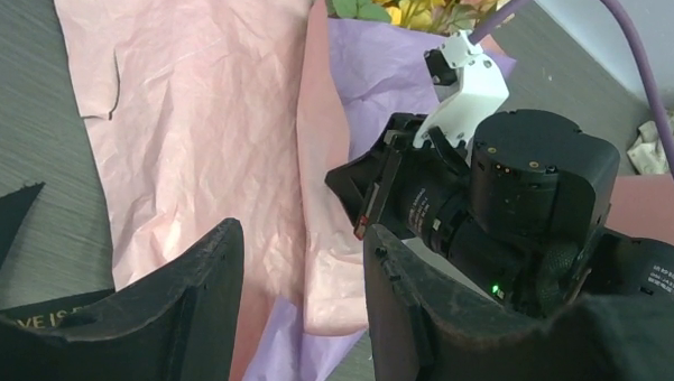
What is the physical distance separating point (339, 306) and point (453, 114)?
23.9 cm

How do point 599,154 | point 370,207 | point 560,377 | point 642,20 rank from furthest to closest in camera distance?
point 642,20 → point 370,207 → point 599,154 → point 560,377

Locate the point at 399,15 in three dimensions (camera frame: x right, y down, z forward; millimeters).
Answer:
(70, -197, 540)

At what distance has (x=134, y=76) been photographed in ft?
1.320

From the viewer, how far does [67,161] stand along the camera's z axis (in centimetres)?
36.8

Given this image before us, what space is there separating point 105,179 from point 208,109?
108mm

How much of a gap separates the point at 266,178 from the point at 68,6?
8.82 inches

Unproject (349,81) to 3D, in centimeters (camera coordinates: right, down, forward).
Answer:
(1.2, -11.3, 50.0)

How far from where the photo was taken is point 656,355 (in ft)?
0.108

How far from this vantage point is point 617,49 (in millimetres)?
832

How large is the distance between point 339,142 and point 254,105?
9.0 cm

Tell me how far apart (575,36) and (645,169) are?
258 millimetres

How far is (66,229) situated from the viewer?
14.29 inches

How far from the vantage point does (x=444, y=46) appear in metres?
0.324

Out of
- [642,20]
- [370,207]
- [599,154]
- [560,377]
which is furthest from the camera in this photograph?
[642,20]

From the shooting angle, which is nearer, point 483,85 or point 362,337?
point 483,85

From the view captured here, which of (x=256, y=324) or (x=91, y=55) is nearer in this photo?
(x=91, y=55)

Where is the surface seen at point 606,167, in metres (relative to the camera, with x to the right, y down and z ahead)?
(0.128, -0.011, 0.237)

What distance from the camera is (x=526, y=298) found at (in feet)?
0.938

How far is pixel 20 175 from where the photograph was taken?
34.9cm

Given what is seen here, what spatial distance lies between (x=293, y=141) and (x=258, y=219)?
0.087 metres

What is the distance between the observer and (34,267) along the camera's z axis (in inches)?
13.70
